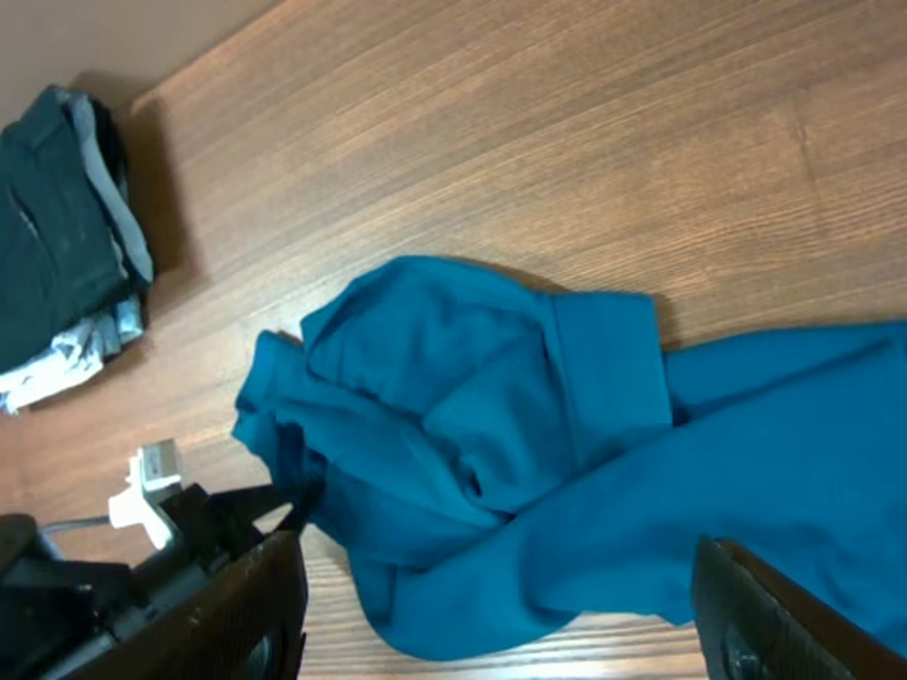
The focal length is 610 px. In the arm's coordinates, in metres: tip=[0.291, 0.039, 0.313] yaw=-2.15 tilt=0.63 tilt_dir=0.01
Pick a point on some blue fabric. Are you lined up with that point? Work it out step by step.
Blue fabric: pixel (531, 452)
Where the gripper would land if it went straight down: (704, 434)
Gap right in the image ≈ -0.116 m
Gap up in the image ≈ -0.015 m
Image right, in the arm's axes = (cos(yaw), sin(yaw)) = (cos(-2.15), sin(-2.15)) = (-0.547, -0.837)
Image up, in the arm's axes = (-sin(yaw), cos(yaw)) = (0.837, -0.547)
Move = gap right × image right + gap up × image up = -0.116 × (-0.547, -0.837) + (-0.015) × (0.837, -0.547) = (0.051, 0.105) m
Goal = tip + move = (0.291, 0.039) + (0.051, 0.105) = (0.342, 0.144) m
Length of the move = √(0.051² + 0.105²) = 0.117 m
Lined up (within 0.02 m)? 0.117 ≥ 0.02, so no
